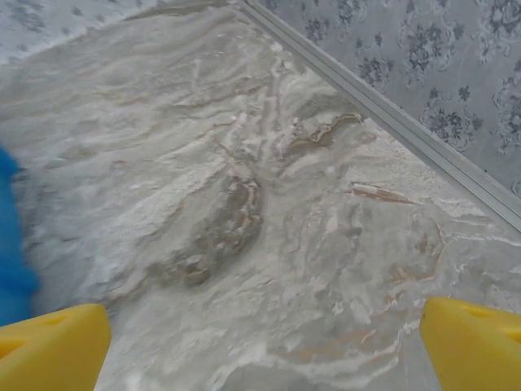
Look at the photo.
fingertips → the blue bin seen at (19, 280) (cm) = 23
